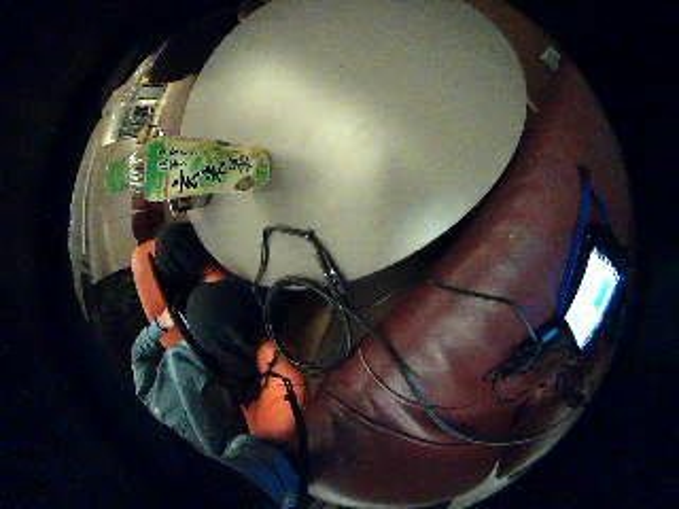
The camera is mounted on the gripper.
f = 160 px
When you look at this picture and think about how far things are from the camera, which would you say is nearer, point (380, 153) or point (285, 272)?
point (380, 153)
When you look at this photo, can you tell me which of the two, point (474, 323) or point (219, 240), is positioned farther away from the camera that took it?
point (219, 240)
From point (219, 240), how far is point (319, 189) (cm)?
28.0
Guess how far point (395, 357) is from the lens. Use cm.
14.3
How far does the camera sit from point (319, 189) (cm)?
18.4
